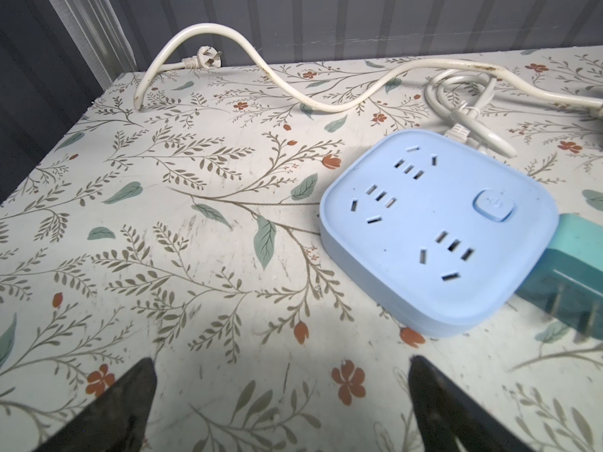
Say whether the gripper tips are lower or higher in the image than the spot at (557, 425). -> higher
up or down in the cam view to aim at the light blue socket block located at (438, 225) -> up
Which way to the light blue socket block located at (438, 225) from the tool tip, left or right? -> right
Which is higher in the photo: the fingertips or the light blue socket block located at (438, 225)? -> the light blue socket block located at (438, 225)
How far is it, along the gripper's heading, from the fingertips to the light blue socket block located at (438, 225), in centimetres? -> about 5.5 centimetres
